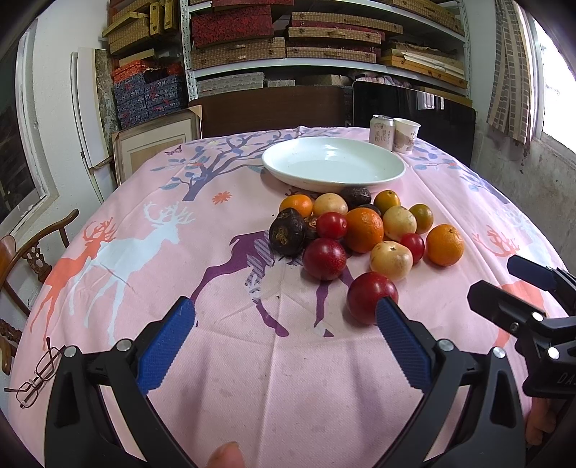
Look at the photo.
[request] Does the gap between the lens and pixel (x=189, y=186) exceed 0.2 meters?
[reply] Yes.
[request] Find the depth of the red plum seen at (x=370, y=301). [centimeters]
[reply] 14.6 centimeters.
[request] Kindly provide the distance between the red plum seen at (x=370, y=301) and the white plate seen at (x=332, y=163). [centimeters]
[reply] 32.9 centimeters.
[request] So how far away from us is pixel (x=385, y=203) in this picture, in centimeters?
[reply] 25.5 centimeters.
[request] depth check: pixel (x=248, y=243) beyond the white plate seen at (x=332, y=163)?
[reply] No.
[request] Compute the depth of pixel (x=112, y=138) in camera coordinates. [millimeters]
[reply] 1029 millimeters.
